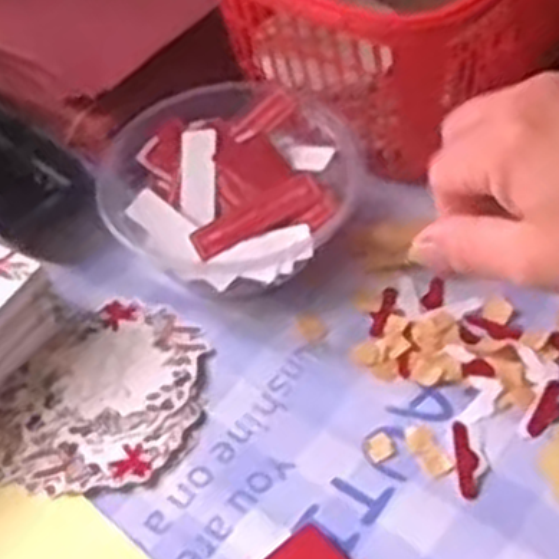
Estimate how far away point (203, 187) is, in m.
0.484
